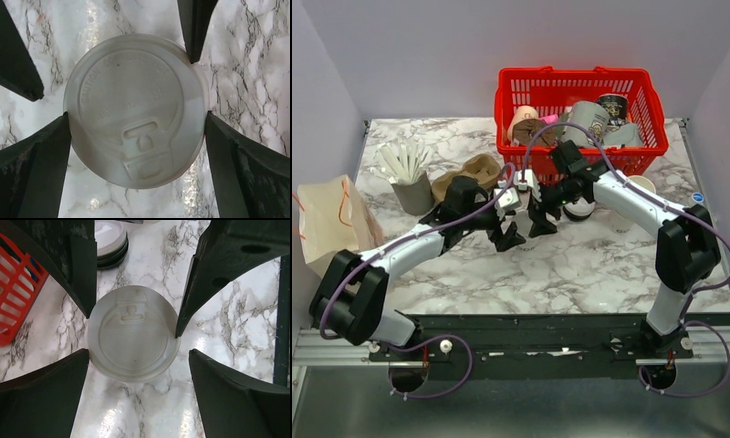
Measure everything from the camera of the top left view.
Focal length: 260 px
Any idea how wide the takeout coffee at <134, 110> is? Answer: I'd say 3.1 inches.
